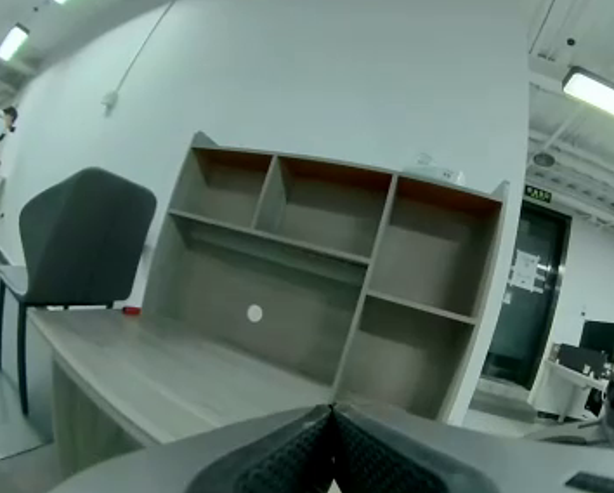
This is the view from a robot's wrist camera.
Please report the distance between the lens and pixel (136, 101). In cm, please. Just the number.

115.3

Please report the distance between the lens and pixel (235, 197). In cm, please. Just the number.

82.3

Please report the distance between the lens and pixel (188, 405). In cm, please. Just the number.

37.2

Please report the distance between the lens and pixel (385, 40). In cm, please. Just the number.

78.5

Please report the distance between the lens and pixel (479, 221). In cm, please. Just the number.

59.8

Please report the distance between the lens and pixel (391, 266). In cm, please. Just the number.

65.0

